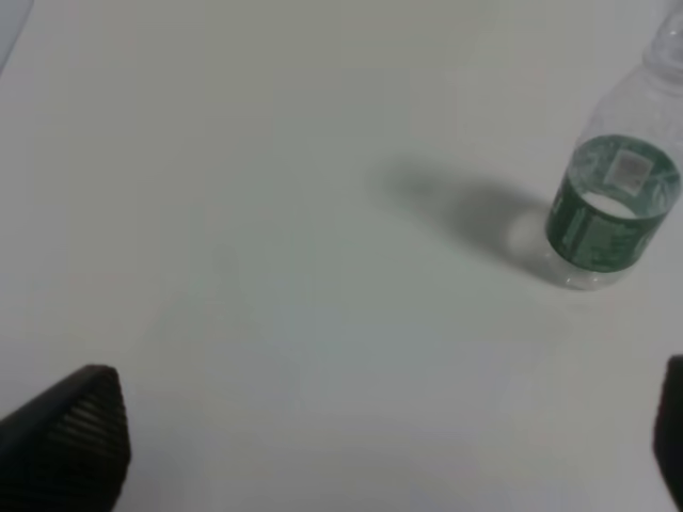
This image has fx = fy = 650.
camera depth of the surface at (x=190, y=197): 43.6 cm
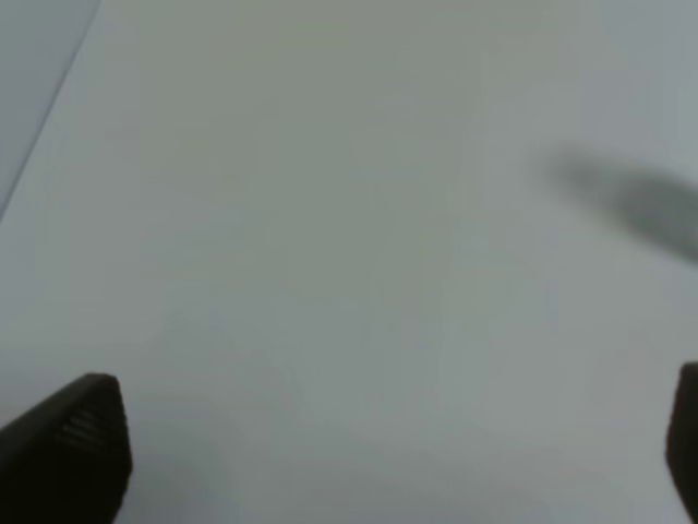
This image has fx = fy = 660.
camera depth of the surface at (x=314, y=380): 36.2 cm
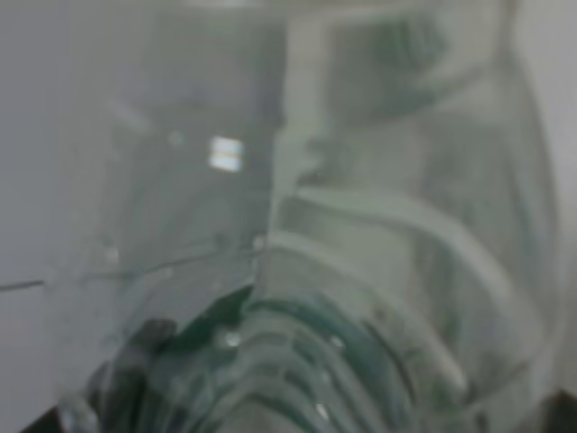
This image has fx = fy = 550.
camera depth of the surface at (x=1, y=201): 32.1 cm
